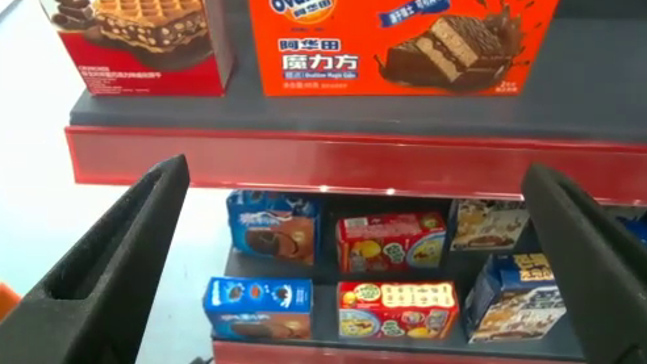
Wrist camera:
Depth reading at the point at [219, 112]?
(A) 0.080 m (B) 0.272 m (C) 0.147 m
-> B
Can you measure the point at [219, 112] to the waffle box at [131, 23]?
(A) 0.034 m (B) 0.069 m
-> B
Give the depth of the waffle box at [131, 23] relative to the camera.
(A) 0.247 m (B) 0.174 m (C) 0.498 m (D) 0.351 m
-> A
